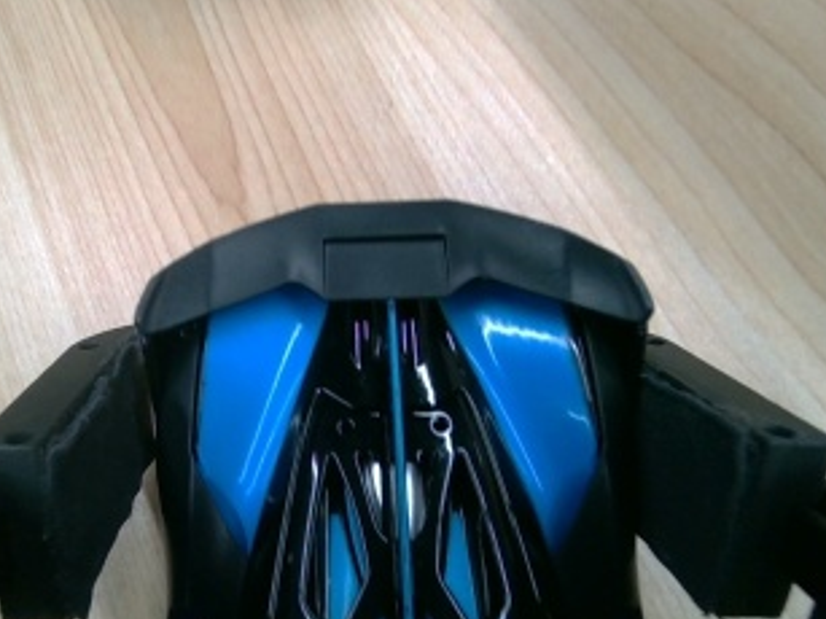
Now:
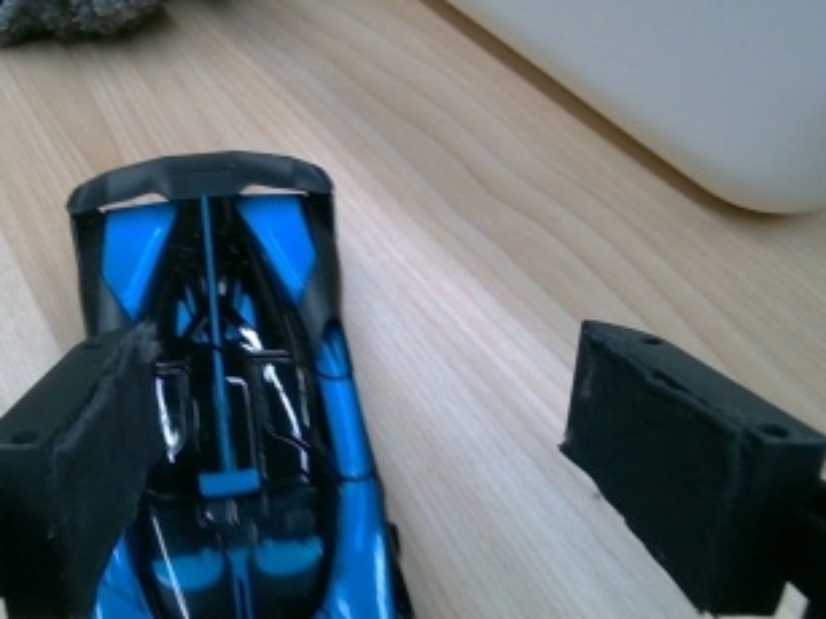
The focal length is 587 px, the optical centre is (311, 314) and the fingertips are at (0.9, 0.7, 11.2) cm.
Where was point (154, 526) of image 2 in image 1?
out of view
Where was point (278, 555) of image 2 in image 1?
out of view
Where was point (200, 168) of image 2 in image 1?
[380, 233]
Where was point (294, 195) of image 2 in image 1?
[559, 300]
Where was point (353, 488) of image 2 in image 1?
out of view
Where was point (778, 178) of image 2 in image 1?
out of view
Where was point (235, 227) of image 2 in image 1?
[435, 352]
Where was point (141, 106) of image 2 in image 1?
[267, 41]
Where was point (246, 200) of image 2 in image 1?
[461, 300]
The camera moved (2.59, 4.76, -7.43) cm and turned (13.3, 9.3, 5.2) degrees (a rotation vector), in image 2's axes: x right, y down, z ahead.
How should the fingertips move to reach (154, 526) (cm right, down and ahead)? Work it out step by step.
Match in image 1: out of view, so can't triangulate
Depth ≈ 11.7 cm
Right of the camera = (x - centre x) × depth / focal length = (154 - 311) × 11.7 / 587 = -3.1 cm
Down from the camera = (y - centre y) × depth / focal length = (526 - 314) × 11.7 / 587 = 4.2 cm
Offset = (right, down, depth) - fingertips = (-3.1, 4.2, 11.7) - (0.9, 0.7, 11.2) = (-4.0, 3.5, 0.5) cm
Between the fingers? no
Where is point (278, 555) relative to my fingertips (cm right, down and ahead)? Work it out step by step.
Match in image 1: out of view, so can't triangulate
Depth ≈ 11.9 cm
Right of the camera = (x - centre x) × depth / focal length = (278 - 311) × 11.9 / 587 = -0.7 cm
Down from the camera = (y - centre y) × depth / focal length = (555 - 314) × 11.9 / 587 = 4.9 cm
Offset = (right, down, depth) - fingertips = (-0.7, 4.9, 11.9) - (0.9, 0.7, 11.2) = (-1.6, 4.2, 0.7) cm
Between the fingers? no
